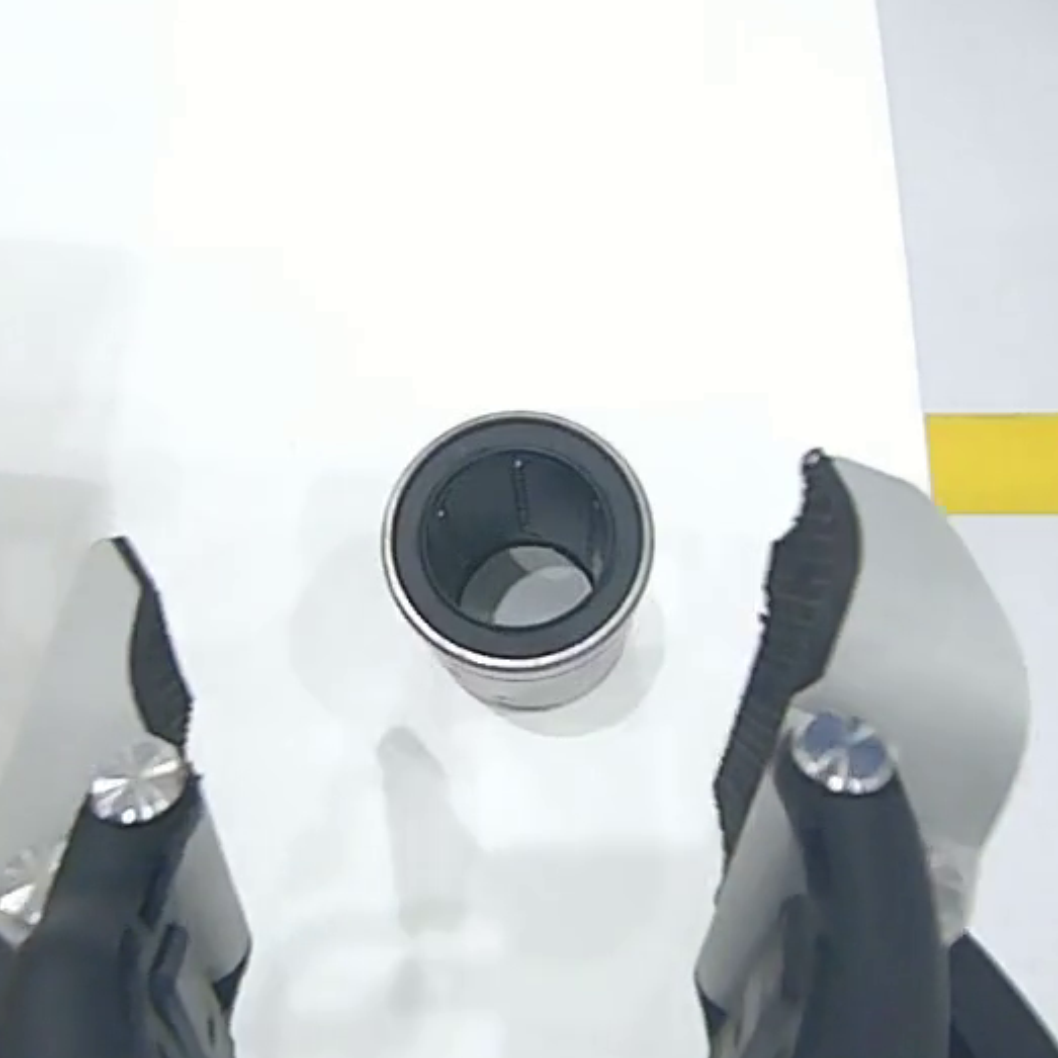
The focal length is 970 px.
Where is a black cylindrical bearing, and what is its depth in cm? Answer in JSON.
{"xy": [510, 506], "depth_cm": 21.0}
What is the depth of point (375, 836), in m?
0.23
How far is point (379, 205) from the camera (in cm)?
28.3
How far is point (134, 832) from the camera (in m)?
0.08
